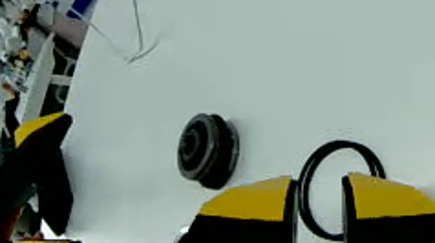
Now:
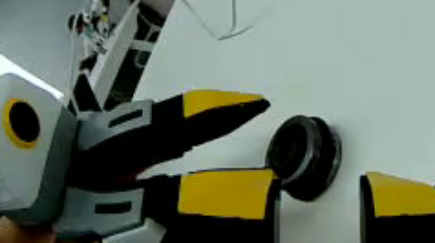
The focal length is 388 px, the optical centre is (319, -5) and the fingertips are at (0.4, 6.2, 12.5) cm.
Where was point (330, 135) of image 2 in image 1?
[226, 128]
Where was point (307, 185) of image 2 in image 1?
[215, 174]
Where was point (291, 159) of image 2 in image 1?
[196, 152]
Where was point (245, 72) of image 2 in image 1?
[159, 91]
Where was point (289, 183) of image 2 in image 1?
[198, 174]
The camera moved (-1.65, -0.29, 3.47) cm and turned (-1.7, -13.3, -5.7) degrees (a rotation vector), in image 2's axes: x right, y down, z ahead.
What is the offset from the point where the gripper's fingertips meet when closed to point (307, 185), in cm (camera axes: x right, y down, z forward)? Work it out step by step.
Same point in image 1: (215, 174)
Lens distortion: large, but it has little effect on this depth
Without the rotation = (215, 174) rotated by (1.7, 13.3, 5.7) degrees = (292, 147)
Disparity in y = 147 − 185 = -38 px
Pixels from centre = 147 − (-5) = 152 px
Depth = (focal length × move down − pixels from centre × move ahead) ÷ disparity = (388 × (-0.29) − 152 × 3.47) ÷ (-38) = (-112.52 − 527.44) ÷ (-38) = -639.96 ÷ (-38) = 16.8 cm
Right of the camera ≈ -0.6 cm
Down from the camera ≈ 9.0 cm
From the fingertips = (right, down, depth) − fingertips = (-0.6, 9.0, 16.8) − (0.4, 6.2, 12.5) = (-1.0, 2.8, 4.3) cm
Between the fingers? no
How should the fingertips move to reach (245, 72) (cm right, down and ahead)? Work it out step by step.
Same point in image 1: (159, 91)
Lens distortion: too large to triangulate
Depth ≈ 33.4 cm
Right of the camera ≈ -6.5 cm
Down from the camera ≈ 6.8 cm
From the fingertips = (right, down, depth) − fingertips = (-6.5, 6.8, 33.4) − (0.4, 6.2, 12.5) = (-6.9, 0.6, 20.9) cm
Between the fingers? no
